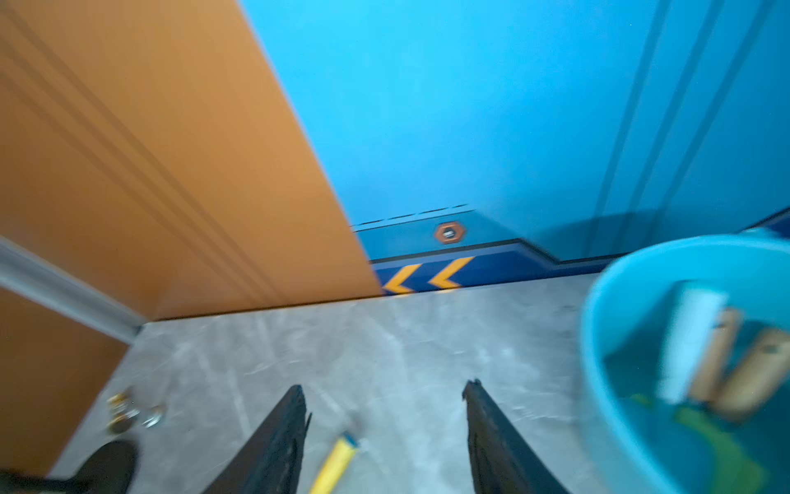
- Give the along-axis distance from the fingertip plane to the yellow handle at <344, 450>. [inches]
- About 5.0 inches.
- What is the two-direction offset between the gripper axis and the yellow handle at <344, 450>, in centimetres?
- Move the gripper 5.1 centimetres to the left and 26.4 centimetres down.
